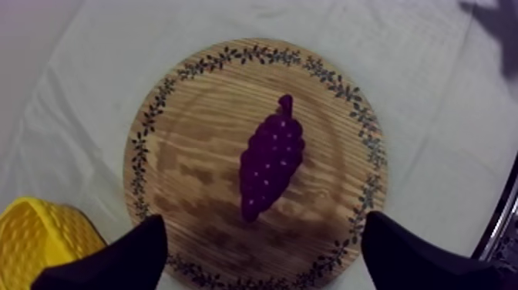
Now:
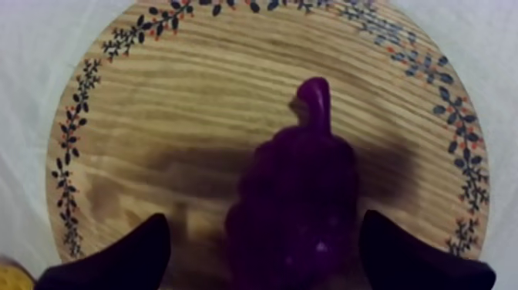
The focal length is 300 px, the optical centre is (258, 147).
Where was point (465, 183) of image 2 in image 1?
[370, 153]
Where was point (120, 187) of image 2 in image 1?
[179, 150]
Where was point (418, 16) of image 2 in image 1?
[347, 67]
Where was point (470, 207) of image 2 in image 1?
[374, 166]
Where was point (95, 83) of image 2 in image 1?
[171, 91]
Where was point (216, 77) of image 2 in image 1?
[241, 95]
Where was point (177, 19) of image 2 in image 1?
[222, 63]
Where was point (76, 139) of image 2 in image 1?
[154, 121]
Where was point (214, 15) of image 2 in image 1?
[242, 63]
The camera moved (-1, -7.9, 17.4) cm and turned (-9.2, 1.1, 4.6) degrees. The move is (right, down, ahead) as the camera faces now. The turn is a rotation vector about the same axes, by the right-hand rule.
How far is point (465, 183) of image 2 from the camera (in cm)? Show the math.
Match in image 1: (370, 153)
Lens distortion: too large to triangulate
Estimated depth ~ 15.6 cm
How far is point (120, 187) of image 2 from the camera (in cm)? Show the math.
Match in image 1: (179, 150)
Lens distortion: too large to triangulate
Estimated depth ~ 20.5 cm
